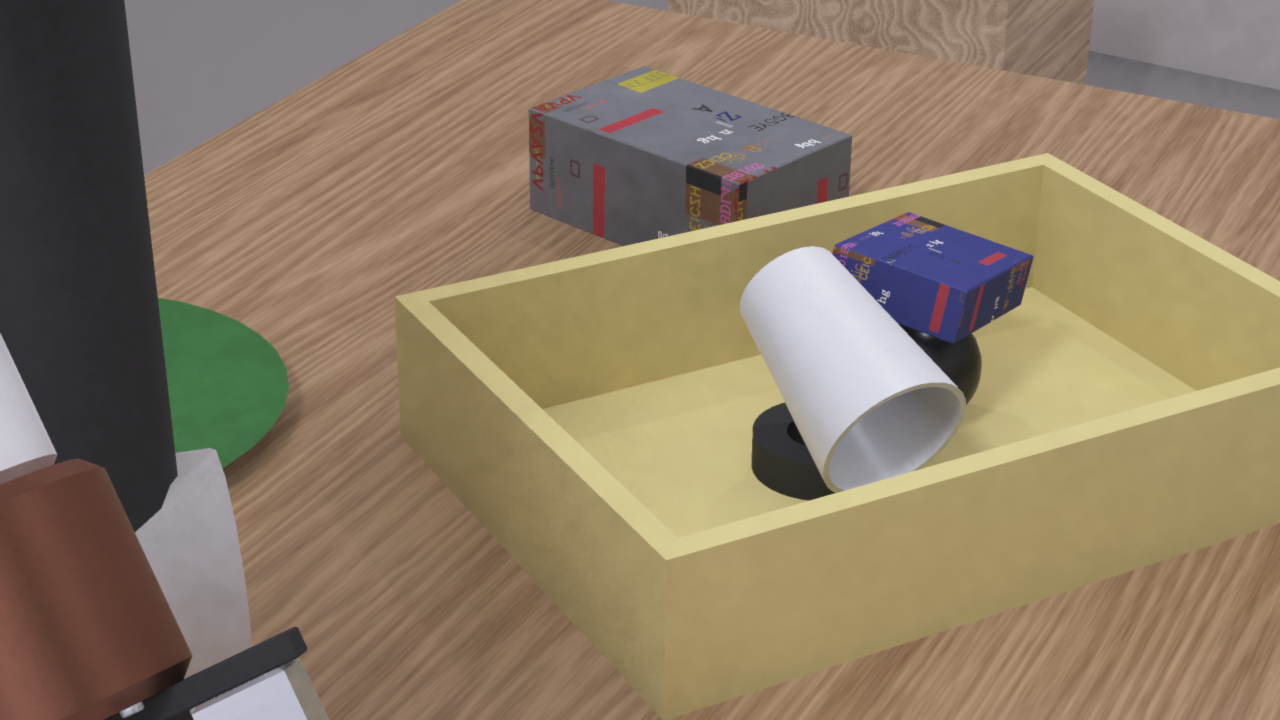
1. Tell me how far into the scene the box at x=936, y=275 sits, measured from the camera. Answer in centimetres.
Close to 109 centimeters.
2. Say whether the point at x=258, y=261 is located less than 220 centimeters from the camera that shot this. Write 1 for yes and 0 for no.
1
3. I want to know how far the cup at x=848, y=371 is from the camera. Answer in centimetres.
It's roughly 102 centimeters from the lens.
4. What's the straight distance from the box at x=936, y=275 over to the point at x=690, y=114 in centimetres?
Estimated: 29 centimeters.
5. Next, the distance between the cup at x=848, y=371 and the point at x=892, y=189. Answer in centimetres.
It comes to 22 centimeters.
